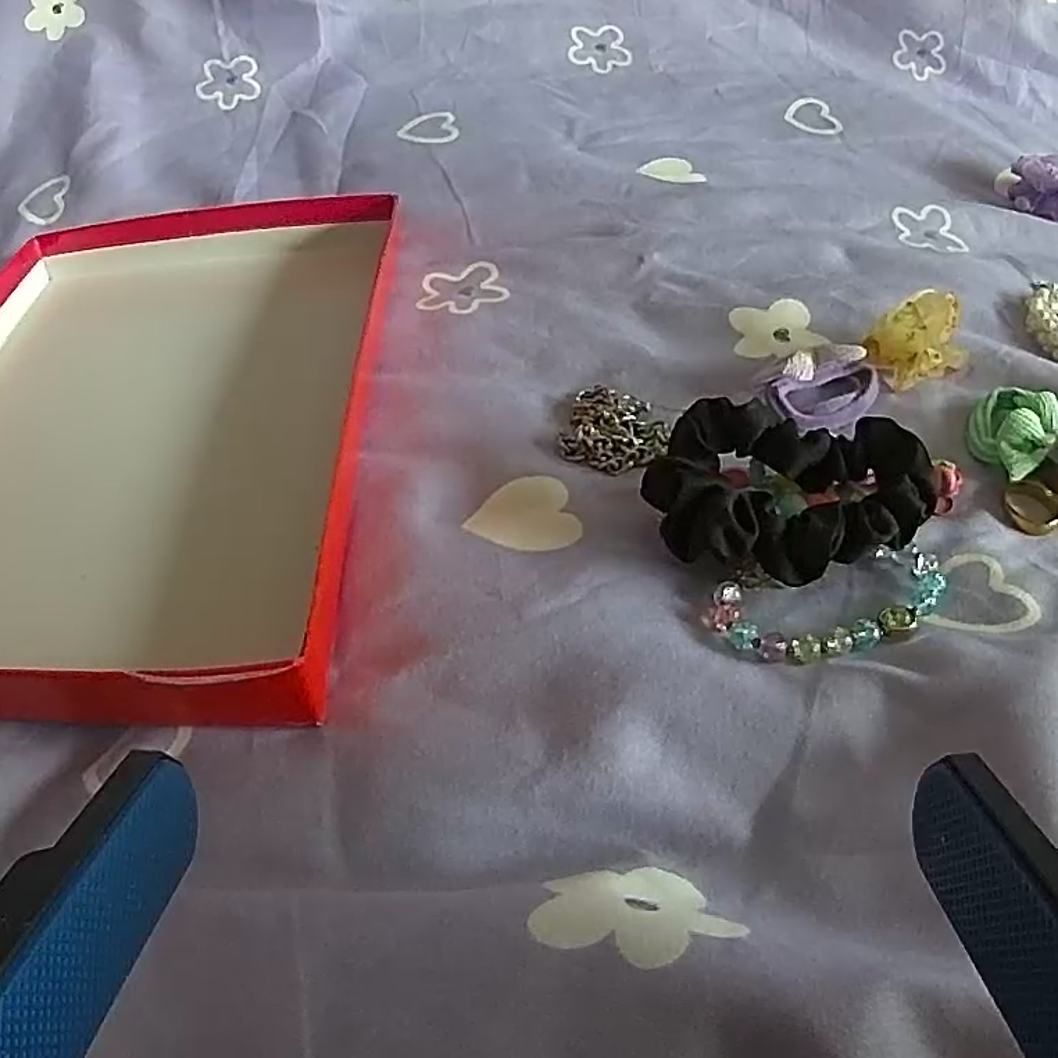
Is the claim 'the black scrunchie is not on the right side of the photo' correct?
no
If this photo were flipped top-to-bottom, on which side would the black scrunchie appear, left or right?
right
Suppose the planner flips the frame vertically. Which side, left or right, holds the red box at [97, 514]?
left
